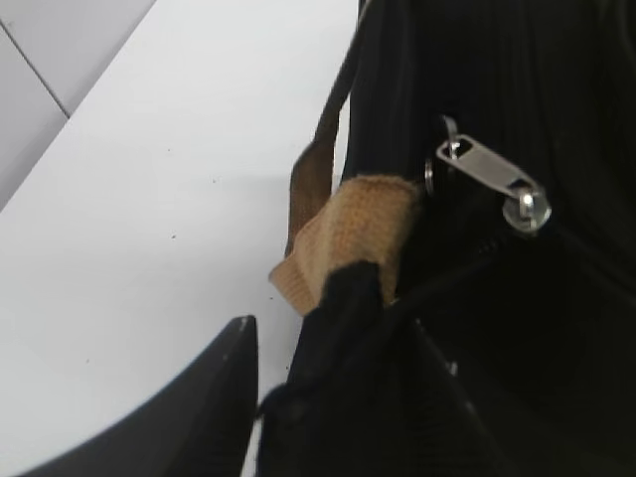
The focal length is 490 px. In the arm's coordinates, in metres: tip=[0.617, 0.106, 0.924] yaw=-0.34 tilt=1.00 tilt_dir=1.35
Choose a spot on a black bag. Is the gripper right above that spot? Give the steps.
Black bag: at (400, 388)
Spot straight below the gripper: (376, 460)
Gap right in the image ≈ 0.017 m
Gap up in the image ≈ -0.010 m, ignoring height (the point only appears above the landing spot because of the viewpoint)
Image right, in the arm's axes = (cos(yaw), sin(yaw)) = (cos(-0.34), sin(-0.34)) = (0.943, -0.333)
Image up, in the arm's axes = (-sin(yaw), cos(yaw)) = (0.333, 0.943)
Move = gap right × image right + gap up × image up = 0.017 × (0.943, -0.333) + (-0.010) × (0.333, 0.943) = (0.013, -0.015) m
Goal = tip + move = (0.617, 0.106) + (0.013, -0.015) = (0.630, 0.091) m
Distance to move = √(0.013² + (-0.015)²) = 0.01985 m
Lined up (within 0.02 m)? 0.01985 < 0.02, so yes
